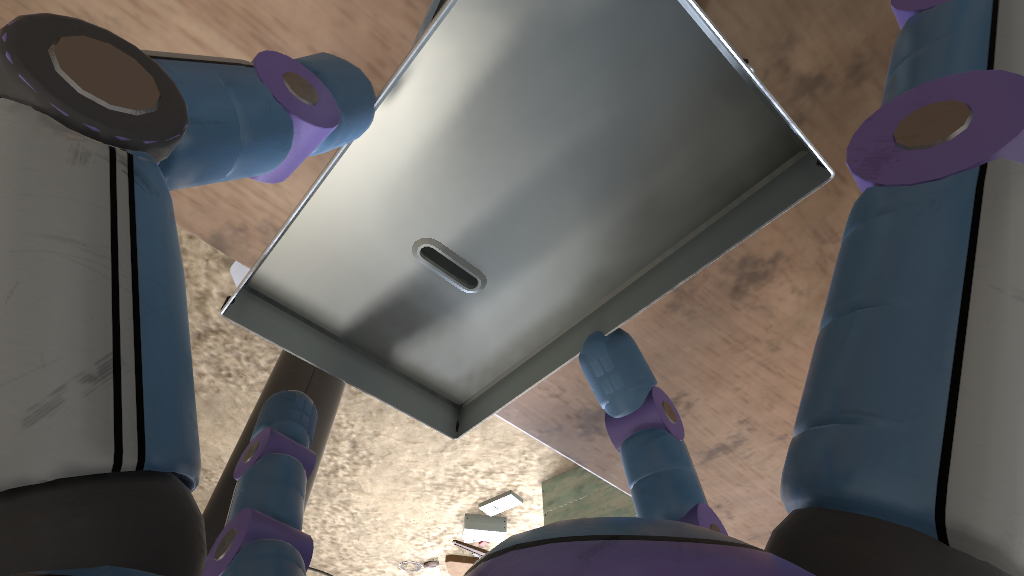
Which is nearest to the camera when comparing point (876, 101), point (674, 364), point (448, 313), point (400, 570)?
point (448, 313)

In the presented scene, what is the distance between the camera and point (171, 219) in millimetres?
72

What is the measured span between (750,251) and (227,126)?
0.266 m

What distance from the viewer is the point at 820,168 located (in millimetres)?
152

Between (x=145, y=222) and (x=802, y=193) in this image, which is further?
(x=802, y=193)

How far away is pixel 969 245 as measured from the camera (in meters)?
0.060

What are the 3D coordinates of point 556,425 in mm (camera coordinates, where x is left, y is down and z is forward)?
(-31, 96, 374)

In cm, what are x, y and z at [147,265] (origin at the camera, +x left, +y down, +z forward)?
(4.3, -0.3, 6.3)

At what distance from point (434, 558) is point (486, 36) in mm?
2428

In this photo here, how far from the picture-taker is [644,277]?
7.42 inches

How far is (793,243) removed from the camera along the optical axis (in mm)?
287

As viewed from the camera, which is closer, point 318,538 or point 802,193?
point 802,193

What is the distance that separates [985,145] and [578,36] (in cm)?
10.0

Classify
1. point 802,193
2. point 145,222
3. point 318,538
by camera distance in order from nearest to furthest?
1. point 145,222
2. point 802,193
3. point 318,538

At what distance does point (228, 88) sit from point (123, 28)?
0.185 metres

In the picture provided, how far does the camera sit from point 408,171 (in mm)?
169

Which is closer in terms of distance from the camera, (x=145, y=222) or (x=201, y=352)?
(x=145, y=222)

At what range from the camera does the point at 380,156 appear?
0.166m

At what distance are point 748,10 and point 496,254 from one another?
0.148 meters

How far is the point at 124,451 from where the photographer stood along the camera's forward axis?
0.051 metres

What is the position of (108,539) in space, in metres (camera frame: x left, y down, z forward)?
(0.036, 0.022, 0.047)

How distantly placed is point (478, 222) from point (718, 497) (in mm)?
360

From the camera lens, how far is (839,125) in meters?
0.248
